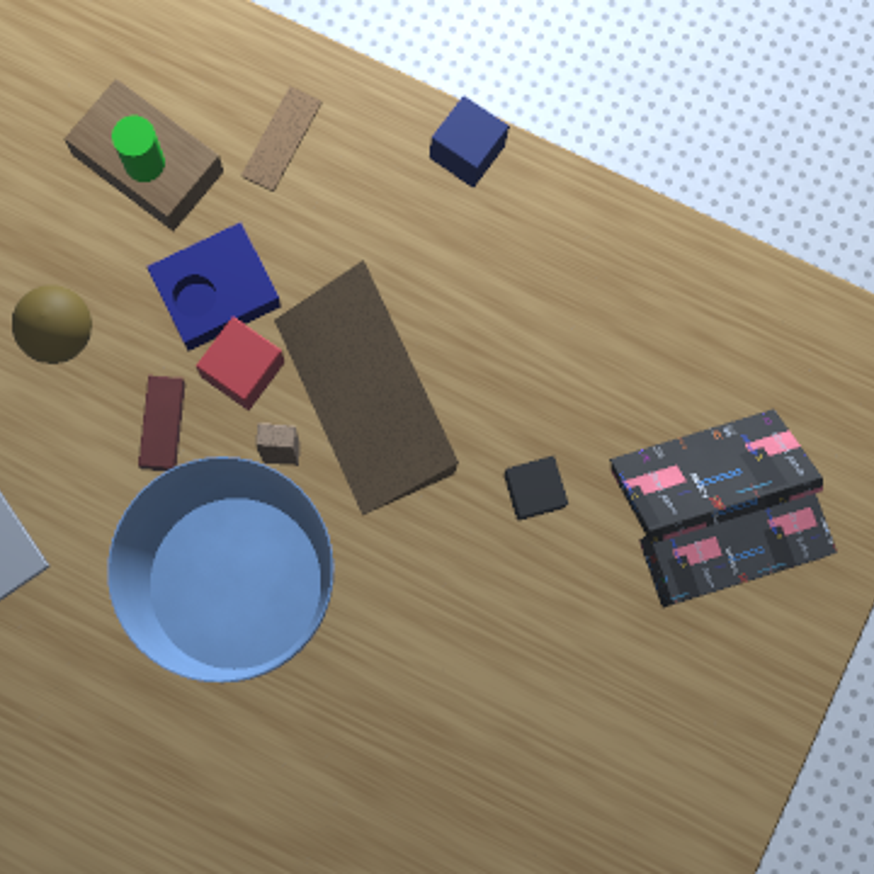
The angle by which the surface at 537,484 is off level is 0 degrees.
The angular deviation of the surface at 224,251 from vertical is 90 degrees.
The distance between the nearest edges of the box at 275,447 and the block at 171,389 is 6.2 centimeters.
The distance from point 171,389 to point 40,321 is 10.4 centimeters.
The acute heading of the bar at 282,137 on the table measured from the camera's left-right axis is 64 degrees.
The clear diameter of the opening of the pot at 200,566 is 14.3 centimeters.
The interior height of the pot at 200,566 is 10.4 centimeters.
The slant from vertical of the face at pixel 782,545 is 90 degrees.
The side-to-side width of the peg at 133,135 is 3.0 centimeters.
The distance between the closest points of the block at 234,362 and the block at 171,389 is 1.2 centimeters.
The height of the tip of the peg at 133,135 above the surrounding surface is 5.1 centimeters.
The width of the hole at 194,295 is 3.2 centimeters.
